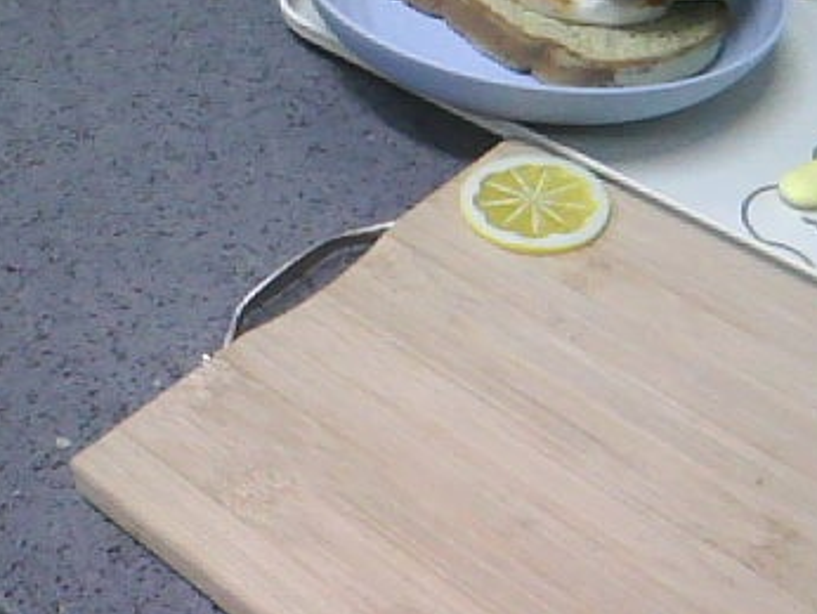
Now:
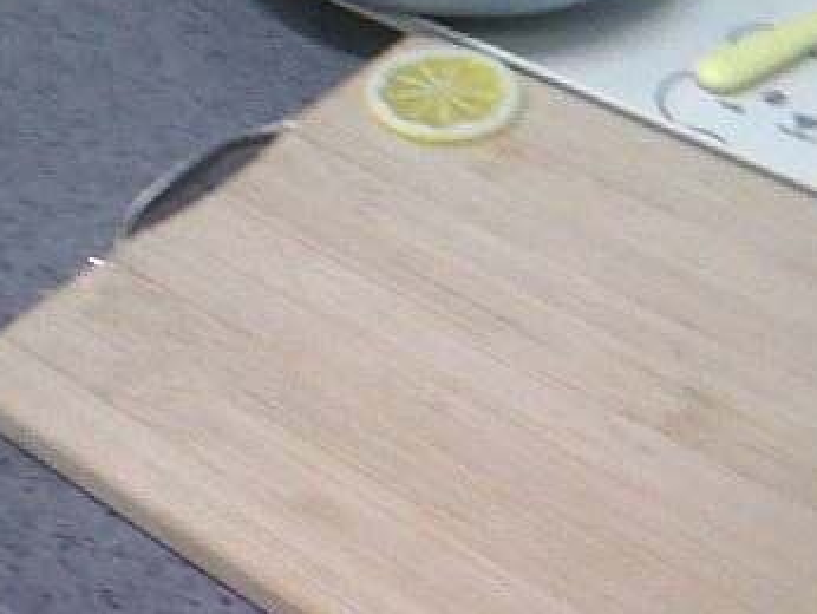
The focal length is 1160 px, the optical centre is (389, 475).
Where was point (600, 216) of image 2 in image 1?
[688, 336]
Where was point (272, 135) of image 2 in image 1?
[371, 237]
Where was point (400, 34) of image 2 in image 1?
[494, 137]
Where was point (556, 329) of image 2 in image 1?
[642, 451]
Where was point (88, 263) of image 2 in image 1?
[200, 359]
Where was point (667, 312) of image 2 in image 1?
[750, 439]
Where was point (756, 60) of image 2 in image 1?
out of view
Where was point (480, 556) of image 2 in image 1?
out of view
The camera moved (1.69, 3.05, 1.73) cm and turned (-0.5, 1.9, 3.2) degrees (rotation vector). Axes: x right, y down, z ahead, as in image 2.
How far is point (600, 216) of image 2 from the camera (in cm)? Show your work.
In image 1: (688, 336)
Lens distortion: small
With the camera's turn undone = (688, 336) rotated by (0.5, -1.9, -3.2) degrees = (639, 312)
Disparity in y = 312 - 216 = 96 px
Pixels from centre = 312 - 475 = -163 px
Depth = (focal length * move down - pixels from centre * move ahead) / disparity = (1160 * 3.05 - (-163) * 1.73) / 96 = (3538 - (-281.99)) / 96 = 3819.99 / 96 = 39.8 cm
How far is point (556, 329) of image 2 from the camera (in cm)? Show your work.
In image 1: (642, 451)
Lens distortion: small
With the camera's turn undone = (642, 451) rotated by (0.5, -1.9, -3.2) degrees = (600, 428)
Disparity in y = 428 - 329 = 99 px
Pixels from centre = 428 - 475 = -47 px
Depth = (focal length * move down - pixels from centre * move ahead) / disparity = (1160 * 3.05 - (-47) * 1.73) / 99 = (3538 - (-81.31)) / 99 = 3619.31 / 99 = 36.6 cm
